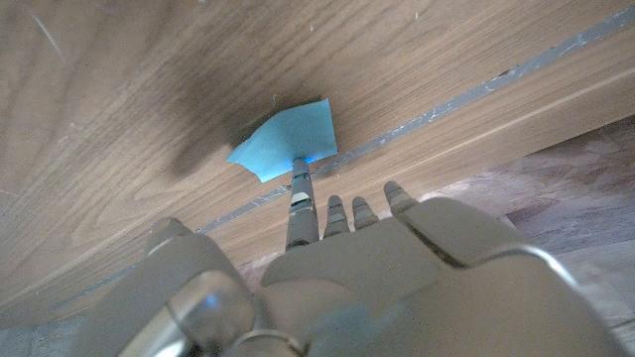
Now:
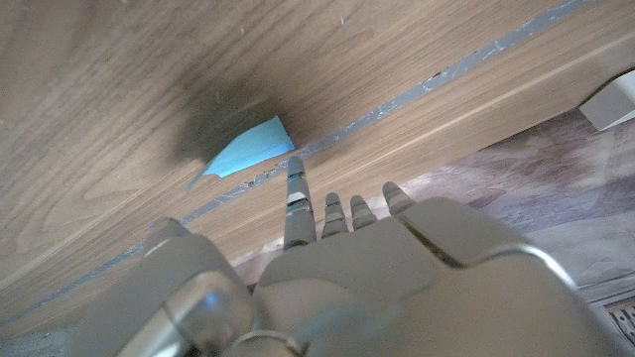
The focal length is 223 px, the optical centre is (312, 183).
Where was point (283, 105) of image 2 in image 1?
[337, 107]
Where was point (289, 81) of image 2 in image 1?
[347, 82]
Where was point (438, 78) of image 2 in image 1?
[503, 78]
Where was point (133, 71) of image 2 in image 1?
[198, 74]
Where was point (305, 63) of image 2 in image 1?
[367, 63]
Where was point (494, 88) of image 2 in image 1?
[563, 88]
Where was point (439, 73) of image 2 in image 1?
[506, 72]
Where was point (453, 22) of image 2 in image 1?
[538, 13]
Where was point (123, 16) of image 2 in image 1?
[198, 16]
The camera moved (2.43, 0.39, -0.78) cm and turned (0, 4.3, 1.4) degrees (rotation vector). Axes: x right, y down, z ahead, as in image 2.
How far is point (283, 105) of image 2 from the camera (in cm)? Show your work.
Same point in image 1: (337, 107)
Lens distortion: small
Corrected for the turn = (337, 107) rotated by (0, -4.3, -1.4) degrees = (318, 107)
Parallax in x = 318 - 283 = 35 px
Pixels from centre = 318 - 312 = 6 px
Depth = (focal length · move right - pixels from centre · move ahead) / parallax = (223 · 2.43 - 6 · (-0.78)) / 35 = (541.89 - (-4.68)) / 35 = 546.57 / 35 = 15.6 cm
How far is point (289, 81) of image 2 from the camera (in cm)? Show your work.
Same point in image 1: (347, 82)
Lens distortion: small, but non-square pixels can throw off triangulation
Depth ≈ 14.2 cm
